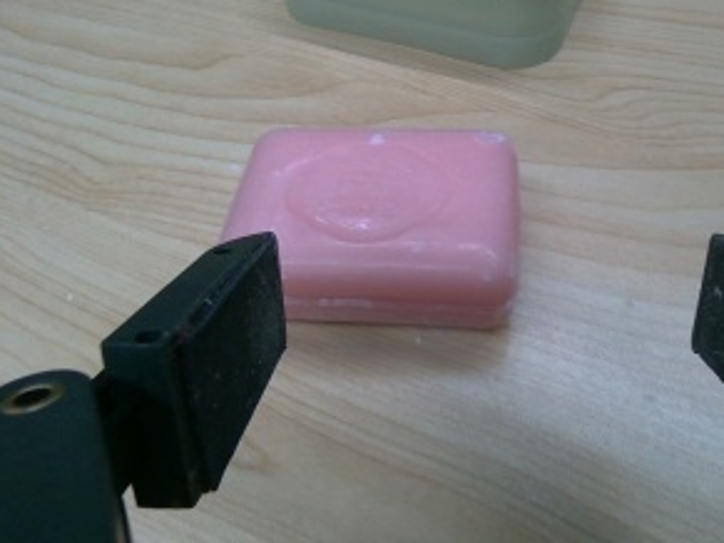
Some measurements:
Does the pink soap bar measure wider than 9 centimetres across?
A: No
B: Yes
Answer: A
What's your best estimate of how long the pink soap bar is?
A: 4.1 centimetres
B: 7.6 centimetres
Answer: B
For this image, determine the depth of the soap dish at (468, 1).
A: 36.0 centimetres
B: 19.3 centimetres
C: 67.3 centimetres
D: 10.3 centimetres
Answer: B
